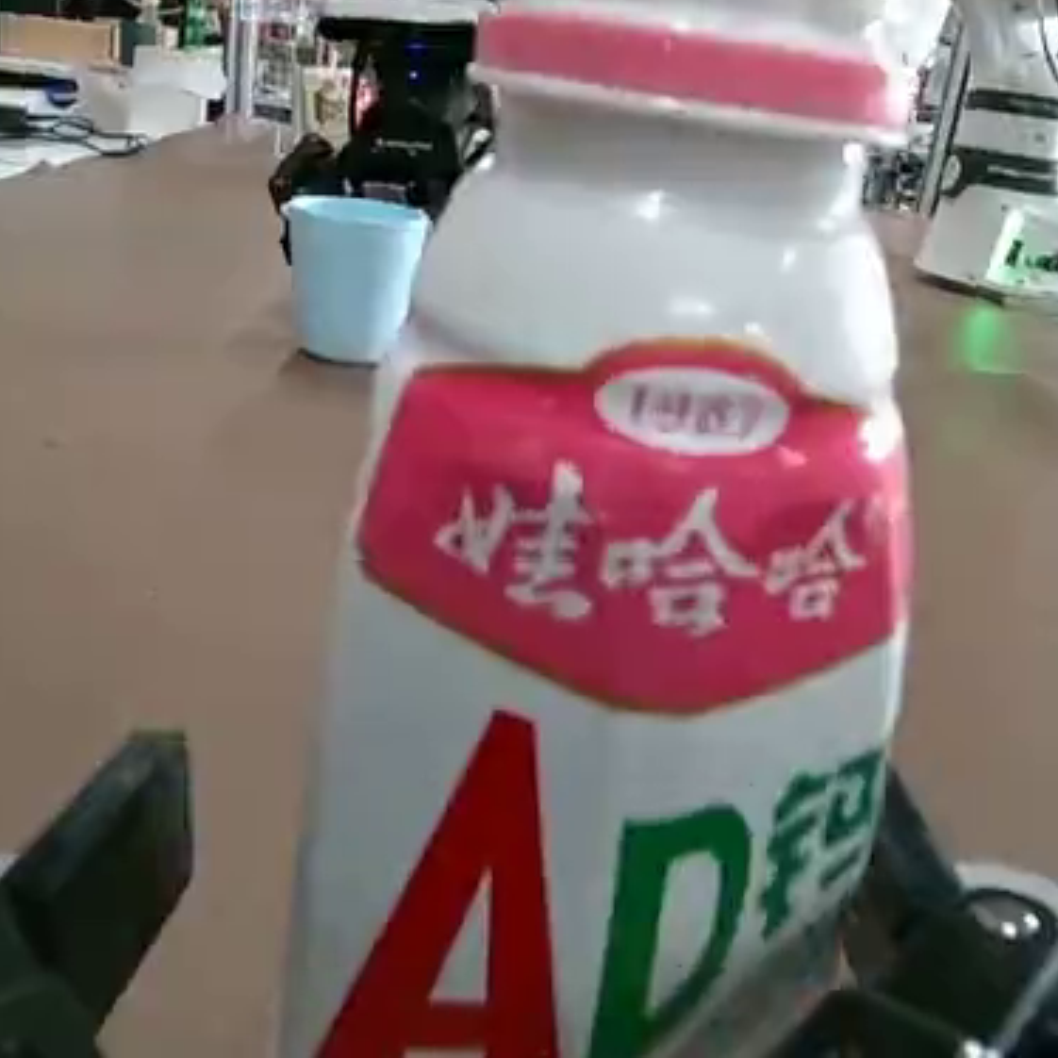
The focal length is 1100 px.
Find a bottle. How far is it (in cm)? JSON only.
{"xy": [620, 606], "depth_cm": 8.9}
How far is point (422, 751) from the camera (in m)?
0.10
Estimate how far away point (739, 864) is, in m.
0.10
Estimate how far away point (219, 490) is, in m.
0.43
